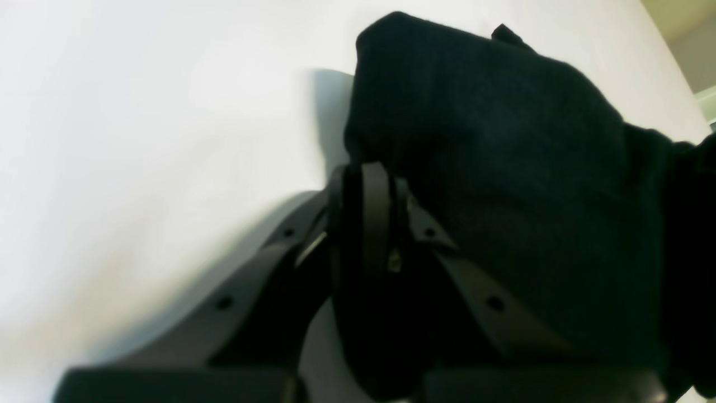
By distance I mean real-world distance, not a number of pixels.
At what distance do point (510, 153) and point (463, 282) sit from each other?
95 mm

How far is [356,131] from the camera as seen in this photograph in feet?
0.41

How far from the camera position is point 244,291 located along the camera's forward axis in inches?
2.63

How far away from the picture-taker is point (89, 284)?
9.1cm

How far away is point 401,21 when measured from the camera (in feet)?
0.44

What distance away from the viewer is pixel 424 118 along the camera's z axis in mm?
129

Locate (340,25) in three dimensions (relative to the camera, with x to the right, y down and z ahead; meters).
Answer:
(-0.013, -0.099, 0.167)

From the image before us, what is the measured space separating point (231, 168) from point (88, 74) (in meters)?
0.06

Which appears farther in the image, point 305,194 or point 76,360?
point 305,194

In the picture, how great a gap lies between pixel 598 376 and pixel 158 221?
12.2 cm

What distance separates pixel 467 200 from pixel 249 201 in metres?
0.09

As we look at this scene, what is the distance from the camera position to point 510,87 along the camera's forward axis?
0.498 feet

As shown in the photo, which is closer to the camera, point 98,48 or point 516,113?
point 98,48

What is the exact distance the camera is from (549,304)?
131 millimetres

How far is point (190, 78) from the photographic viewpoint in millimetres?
122

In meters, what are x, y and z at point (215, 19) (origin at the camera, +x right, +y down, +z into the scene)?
(-0.065, -0.081, 0.132)

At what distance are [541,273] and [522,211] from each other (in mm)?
28

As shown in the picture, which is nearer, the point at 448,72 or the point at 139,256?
the point at 139,256

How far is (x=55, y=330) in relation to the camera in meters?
0.09

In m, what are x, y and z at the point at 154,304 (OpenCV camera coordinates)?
(-0.067, 0.032, 0.097)

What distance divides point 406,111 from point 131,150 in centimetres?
10.4
